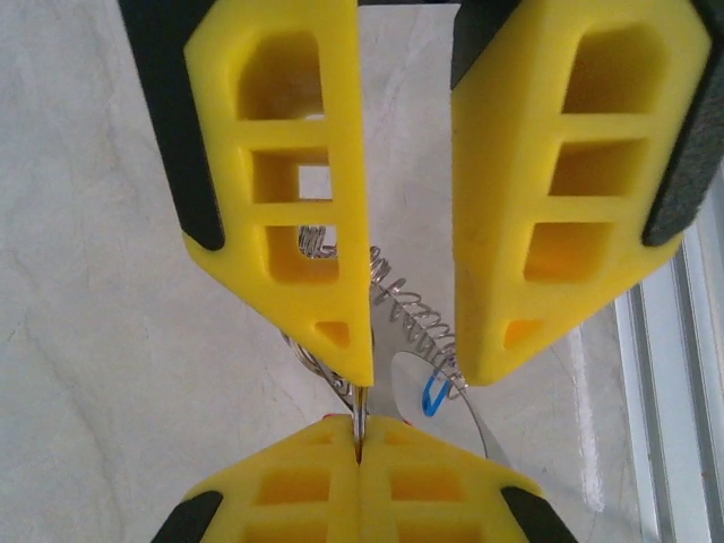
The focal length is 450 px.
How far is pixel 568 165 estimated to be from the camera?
6.5 centimetres

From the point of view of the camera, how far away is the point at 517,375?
0.296 metres

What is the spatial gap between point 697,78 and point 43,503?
43.5cm

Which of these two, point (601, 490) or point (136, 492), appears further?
point (136, 492)

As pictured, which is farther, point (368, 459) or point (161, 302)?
point (161, 302)

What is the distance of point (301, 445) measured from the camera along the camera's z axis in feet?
0.253

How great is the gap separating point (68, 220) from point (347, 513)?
1.247ft

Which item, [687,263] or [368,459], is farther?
[687,263]

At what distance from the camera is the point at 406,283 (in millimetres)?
312

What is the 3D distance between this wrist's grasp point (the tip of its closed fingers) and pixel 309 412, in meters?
0.229

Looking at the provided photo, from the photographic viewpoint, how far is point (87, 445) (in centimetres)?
32.9

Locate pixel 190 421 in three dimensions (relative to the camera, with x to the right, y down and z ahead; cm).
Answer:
(-12.0, 10.8, 32.1)

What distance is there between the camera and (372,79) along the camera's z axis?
0.333 meters

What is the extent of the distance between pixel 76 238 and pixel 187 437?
7.08 inches

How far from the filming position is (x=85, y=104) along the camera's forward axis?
1.189 ft

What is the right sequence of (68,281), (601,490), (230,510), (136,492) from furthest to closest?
(68,281)
(136,492)
(601,490)
(230,510)

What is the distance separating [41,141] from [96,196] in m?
0.073

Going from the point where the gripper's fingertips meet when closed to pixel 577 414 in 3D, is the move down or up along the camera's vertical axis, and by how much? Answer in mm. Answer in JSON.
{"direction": "down", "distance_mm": 57}

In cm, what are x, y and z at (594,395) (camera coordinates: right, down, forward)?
(15.6, 8.0, 28.8)

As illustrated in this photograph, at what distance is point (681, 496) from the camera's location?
0.902ft

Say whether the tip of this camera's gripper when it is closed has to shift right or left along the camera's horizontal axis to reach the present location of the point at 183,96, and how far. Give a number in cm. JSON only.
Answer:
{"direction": "left", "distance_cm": 2.0}

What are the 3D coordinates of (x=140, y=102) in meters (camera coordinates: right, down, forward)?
(-0.173, -0.138, 0.356)

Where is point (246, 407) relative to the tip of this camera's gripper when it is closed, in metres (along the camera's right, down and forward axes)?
(-0.079, 0.061, 0.224)

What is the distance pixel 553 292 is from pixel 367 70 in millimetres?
313

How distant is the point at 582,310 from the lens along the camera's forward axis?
2.54 inches

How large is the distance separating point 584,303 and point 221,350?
29.6 cm

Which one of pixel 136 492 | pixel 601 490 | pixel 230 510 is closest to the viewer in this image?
pixel 230 510
